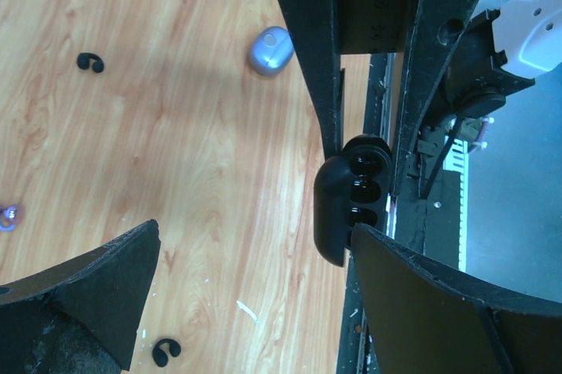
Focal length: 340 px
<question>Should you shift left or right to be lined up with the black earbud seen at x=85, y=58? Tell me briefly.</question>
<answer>Easy: left.</answer>
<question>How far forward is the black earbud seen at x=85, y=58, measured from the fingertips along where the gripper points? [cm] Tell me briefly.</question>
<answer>About 25.6 cm.</answer>
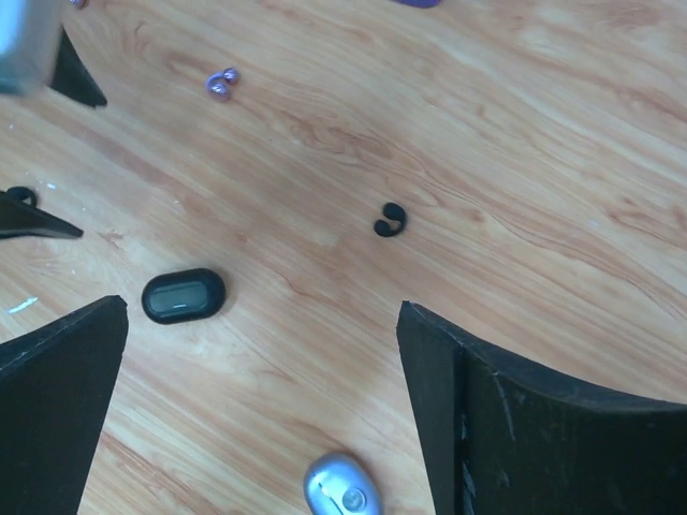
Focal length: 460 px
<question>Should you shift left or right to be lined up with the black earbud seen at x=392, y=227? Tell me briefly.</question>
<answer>Easy: right.</answer>
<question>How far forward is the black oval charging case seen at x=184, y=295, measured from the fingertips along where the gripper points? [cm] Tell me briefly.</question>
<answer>About 11.8 cm.</answer>
